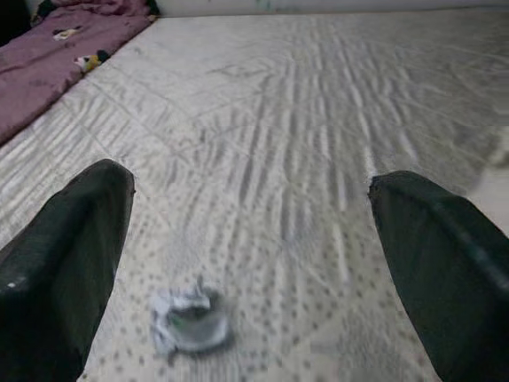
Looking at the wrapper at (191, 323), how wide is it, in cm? roughly 8cm
